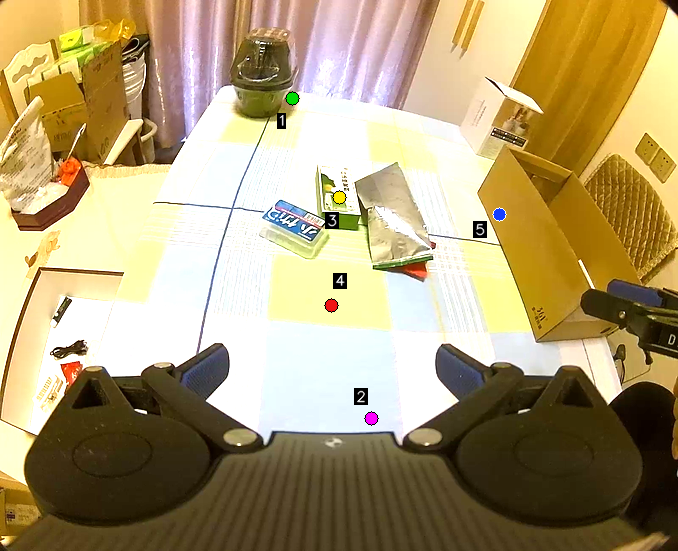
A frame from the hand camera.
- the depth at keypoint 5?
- 49.6 cm
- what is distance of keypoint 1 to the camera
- 65.1 cm
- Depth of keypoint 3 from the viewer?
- 42.9 cm
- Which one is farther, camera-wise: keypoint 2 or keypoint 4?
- keypoint 4
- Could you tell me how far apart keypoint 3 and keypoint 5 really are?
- 28.8 cm
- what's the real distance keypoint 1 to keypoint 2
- 66.9 cm
